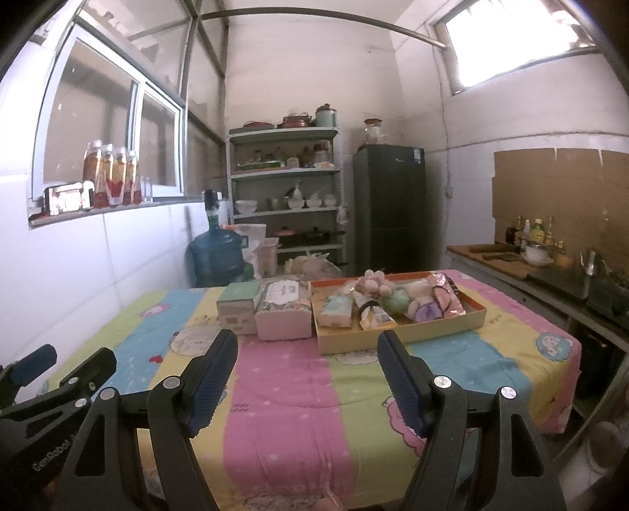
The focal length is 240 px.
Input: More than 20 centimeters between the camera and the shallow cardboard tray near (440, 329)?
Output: Yes.
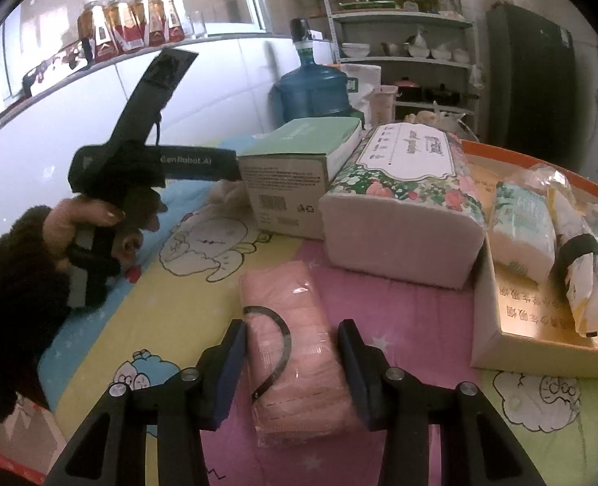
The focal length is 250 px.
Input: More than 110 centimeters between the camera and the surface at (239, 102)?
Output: No.
